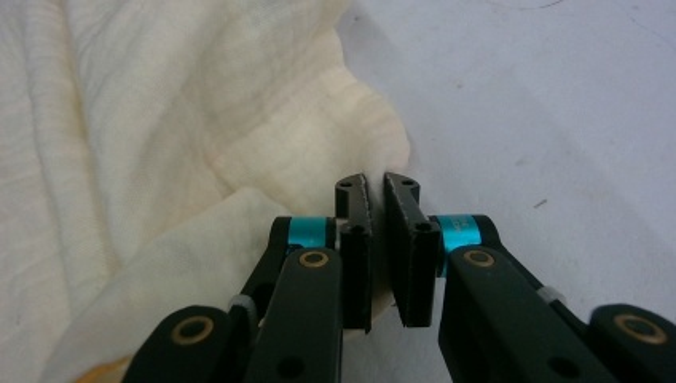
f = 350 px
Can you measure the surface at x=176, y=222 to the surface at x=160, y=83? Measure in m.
0.041
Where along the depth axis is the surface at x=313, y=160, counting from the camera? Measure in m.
0.103
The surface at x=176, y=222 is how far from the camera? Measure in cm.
9.8
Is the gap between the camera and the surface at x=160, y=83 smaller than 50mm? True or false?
False.
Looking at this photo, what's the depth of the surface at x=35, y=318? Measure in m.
0.100
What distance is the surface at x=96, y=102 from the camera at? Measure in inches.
4.1
